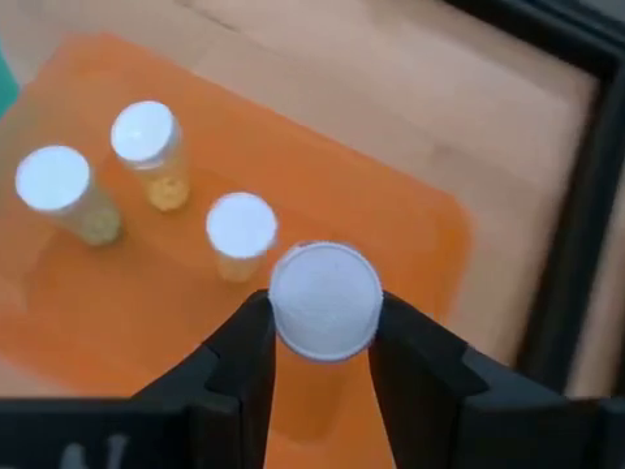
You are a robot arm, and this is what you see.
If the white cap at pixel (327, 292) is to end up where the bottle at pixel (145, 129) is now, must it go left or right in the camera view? Left
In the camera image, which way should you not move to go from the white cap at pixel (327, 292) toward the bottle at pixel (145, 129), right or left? Right
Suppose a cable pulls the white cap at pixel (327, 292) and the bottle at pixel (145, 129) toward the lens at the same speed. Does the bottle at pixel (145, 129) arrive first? No
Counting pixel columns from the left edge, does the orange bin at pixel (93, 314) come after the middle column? No
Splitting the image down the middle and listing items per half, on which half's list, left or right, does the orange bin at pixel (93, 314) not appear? Right
